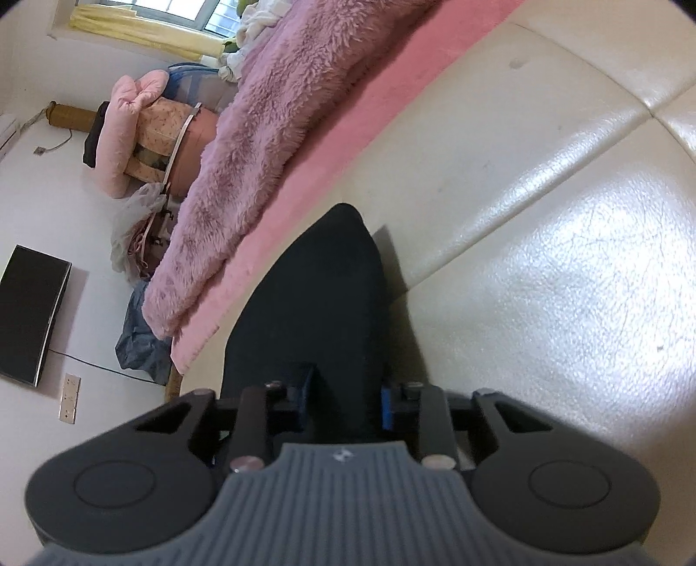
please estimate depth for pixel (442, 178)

It's about 16.8 centimetres away.

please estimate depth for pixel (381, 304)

It's about 14.6 centimetres away.

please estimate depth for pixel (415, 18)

It's about 22.0 centimetres away.

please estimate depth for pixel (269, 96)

It's about 30.3 centimetres away.

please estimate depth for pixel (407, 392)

It's about 9.7 centimetres away.

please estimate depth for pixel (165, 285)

It's about 60.4 centimetres away.

